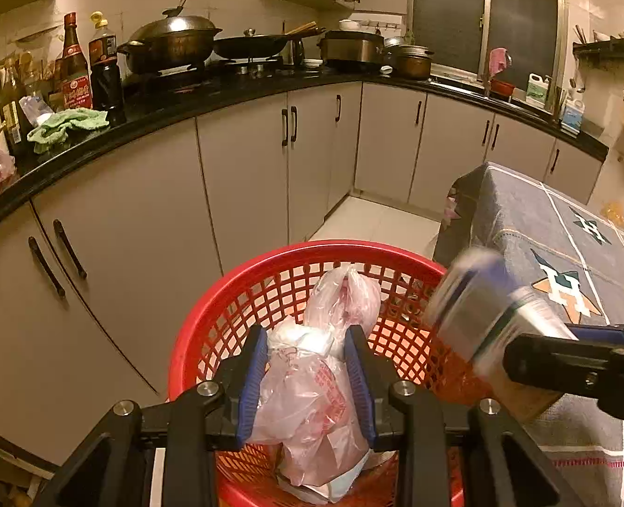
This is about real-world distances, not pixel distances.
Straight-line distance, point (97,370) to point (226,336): 543 mm.
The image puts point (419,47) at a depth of 1332 mm.
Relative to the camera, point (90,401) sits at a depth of 456 mm.
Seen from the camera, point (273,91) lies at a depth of 751 mm.
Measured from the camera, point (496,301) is 99 mm away.
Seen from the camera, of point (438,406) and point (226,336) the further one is point (226,336).
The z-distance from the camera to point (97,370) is 473 mm.
